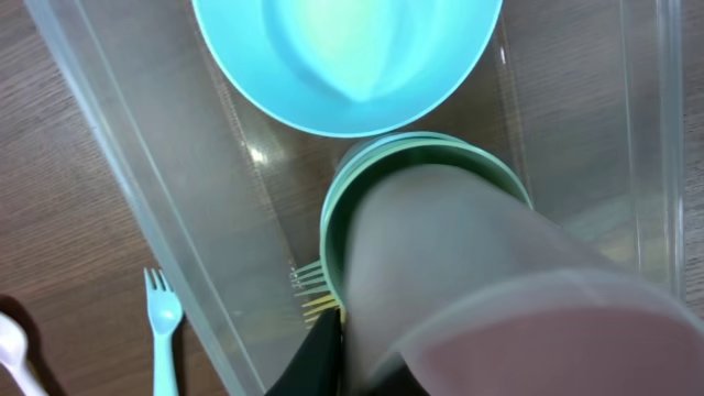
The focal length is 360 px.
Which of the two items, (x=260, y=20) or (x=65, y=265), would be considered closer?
(x=260, y=20)

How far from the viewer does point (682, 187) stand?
22.0cm

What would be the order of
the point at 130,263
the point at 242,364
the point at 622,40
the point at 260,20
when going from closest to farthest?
the point at 260,20
the point at 622,40
the point at 130,263
the point at 242,364

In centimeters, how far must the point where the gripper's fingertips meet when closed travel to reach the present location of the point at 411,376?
3.7

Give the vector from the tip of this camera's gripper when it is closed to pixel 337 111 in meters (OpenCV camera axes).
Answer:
(-0.007, -0.076, 0.079)

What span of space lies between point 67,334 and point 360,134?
0.278 metres

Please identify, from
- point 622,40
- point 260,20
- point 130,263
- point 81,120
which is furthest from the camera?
point 130,263

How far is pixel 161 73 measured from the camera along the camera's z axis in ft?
0.684

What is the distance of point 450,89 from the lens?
0.146m

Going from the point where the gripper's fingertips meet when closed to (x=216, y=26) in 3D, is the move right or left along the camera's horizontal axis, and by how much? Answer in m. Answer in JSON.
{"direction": "left", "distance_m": 0.055}

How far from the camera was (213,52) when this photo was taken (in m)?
0.141

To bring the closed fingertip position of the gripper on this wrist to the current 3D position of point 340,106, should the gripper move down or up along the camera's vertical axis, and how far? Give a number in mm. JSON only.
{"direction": "up", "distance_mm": 81}

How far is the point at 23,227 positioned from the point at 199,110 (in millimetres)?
153

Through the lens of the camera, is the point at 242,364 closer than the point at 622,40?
No

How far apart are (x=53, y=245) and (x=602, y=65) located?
0.368 metres

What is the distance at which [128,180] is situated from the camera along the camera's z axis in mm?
229

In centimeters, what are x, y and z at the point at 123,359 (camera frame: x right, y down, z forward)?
(-17.6, 12.3, 27.2)

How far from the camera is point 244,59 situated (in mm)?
155

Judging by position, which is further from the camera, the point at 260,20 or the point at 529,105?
the point at 529,105

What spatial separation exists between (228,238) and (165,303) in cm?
7.3

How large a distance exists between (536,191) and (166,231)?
242 mm

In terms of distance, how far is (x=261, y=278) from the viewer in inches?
9.75

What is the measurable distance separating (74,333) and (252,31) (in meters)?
0.263

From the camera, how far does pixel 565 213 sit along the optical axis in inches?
8.95

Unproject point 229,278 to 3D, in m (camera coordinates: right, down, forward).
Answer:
(-0.086, 0.056, 0.248)

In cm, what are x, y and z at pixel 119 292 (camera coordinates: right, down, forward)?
(-16.8, 6.7, 25.4)

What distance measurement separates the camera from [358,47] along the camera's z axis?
0.184m
